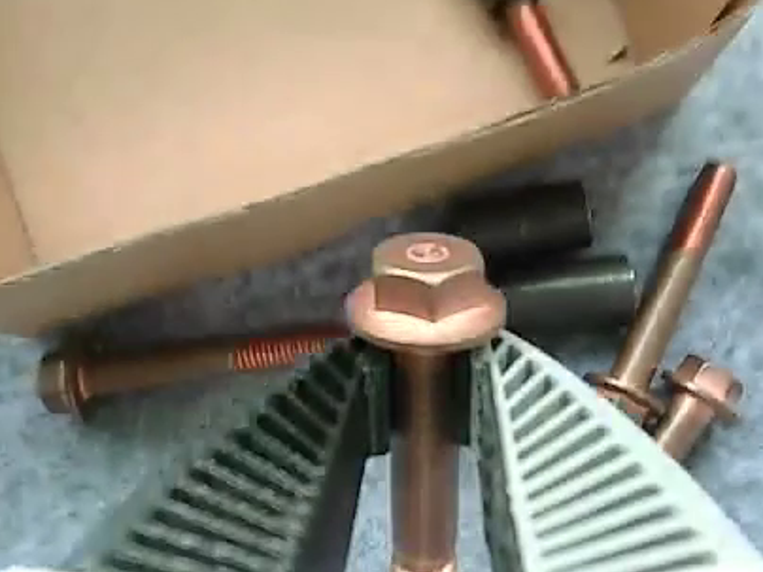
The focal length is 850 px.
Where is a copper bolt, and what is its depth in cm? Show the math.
Pixel: (74, 378)
Opposite edges: (36, 388), (294, 361)
Size in the image = sqrt((294 - 36)^2 + (388 - 361)^2) = 259 px
Physical size: about 5.7 cm
Depth = focal length * physical size / size in the image = 850 * 5.7 / 259 = 18.7 cm
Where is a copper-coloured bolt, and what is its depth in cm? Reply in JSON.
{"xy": [707, 391], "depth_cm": 19.3}
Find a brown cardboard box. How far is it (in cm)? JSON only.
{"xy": [167, 36], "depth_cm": 22.2}
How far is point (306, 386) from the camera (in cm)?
10.3
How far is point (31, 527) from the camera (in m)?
0.20
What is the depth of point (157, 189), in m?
0.21
